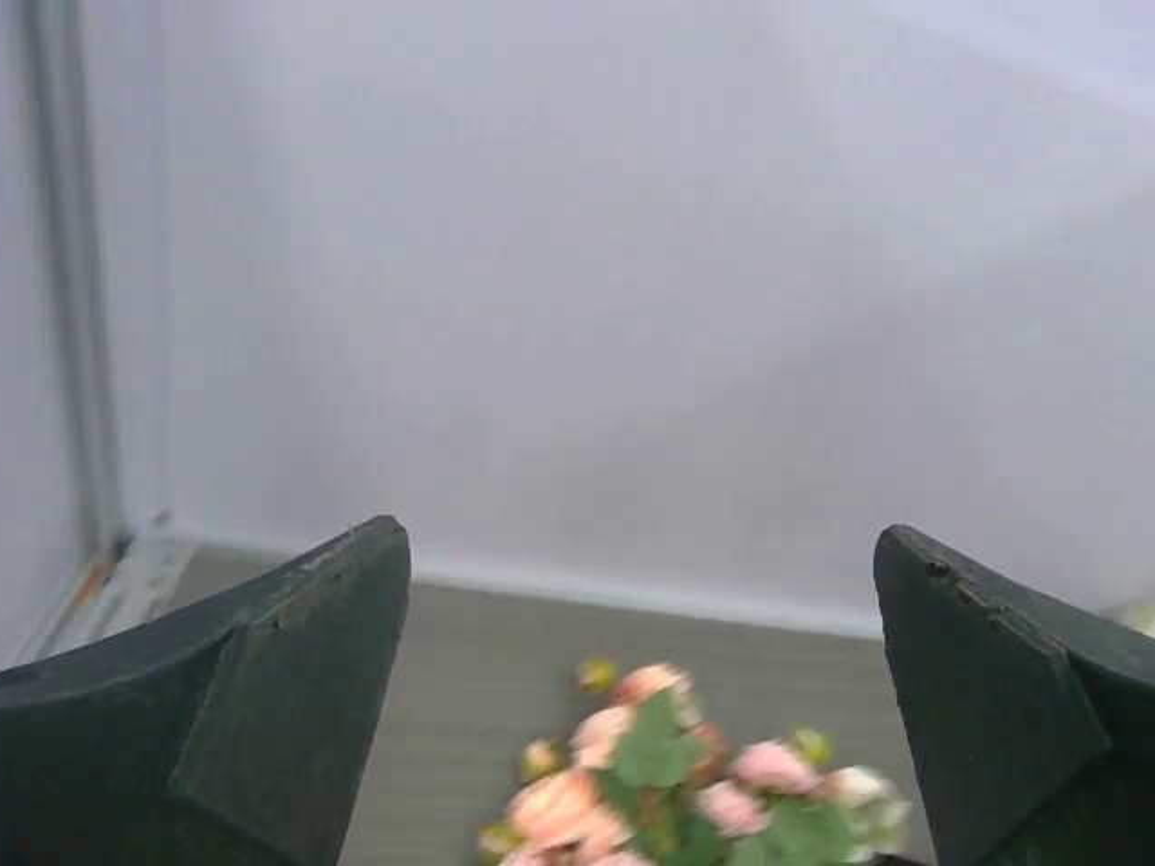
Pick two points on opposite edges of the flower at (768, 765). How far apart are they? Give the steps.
Actual size ≈ 6.2 cm
Endpoints: (742, 752), (813, 788)
Size in pixels = sqrt((813 - 742)^2 + (788 - 752)^2) = 80 px
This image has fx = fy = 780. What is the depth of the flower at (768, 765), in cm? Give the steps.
Depth = focal length * actual size / size in pixels = 780 * 6.2 / 80 = 60.5 cm
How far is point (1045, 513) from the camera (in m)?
0.85
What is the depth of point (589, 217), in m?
0.60
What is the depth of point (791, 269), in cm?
64.6
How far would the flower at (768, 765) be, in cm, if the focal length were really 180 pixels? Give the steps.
Depth = focal length * actual size / size in pixels = 180 * 6.2 / 80 = 13.9 cm
